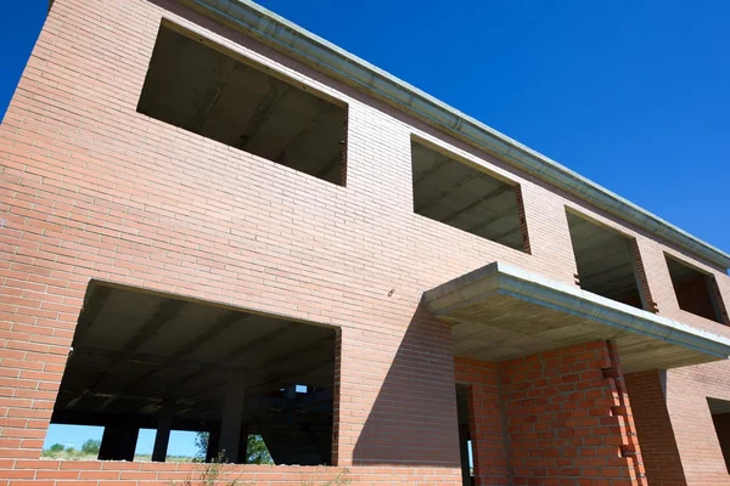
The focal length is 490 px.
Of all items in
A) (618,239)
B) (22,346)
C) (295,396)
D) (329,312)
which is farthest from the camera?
(295,396)

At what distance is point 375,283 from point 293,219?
1.33m

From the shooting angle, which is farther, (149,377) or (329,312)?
(149,377)

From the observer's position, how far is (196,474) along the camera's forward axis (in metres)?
4.38

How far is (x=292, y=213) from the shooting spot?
5980mm

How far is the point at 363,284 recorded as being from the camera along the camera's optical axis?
6180 millimetres

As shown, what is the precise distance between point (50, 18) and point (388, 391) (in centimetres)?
551

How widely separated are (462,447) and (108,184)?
61.0ft

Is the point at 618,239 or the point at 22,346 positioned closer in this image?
the point at 22,346

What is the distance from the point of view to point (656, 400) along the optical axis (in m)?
9.60

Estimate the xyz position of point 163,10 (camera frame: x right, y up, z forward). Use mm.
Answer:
(-2489, 2880, 6082)

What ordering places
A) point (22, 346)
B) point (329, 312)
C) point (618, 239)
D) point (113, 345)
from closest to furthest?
point (22, 346)
point (329, 312)
point (113, 345)
point (618, 239)

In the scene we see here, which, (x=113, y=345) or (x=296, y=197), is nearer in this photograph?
(x=296, y=197)

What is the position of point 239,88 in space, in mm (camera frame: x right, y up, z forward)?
(-1905, 2347, 7445)

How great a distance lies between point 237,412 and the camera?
1209 centimetres

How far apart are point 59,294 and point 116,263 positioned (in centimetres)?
54

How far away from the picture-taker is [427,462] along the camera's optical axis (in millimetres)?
5820

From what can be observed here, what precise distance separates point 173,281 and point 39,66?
2.55 meters

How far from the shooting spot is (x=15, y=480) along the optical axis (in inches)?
145

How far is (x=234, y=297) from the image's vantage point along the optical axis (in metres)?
5.13

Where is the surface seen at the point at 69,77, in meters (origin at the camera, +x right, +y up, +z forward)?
(-3.05, 1.72, 5.09)

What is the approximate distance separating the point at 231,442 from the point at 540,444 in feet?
24.9

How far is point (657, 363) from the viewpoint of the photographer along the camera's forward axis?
29.6 ft
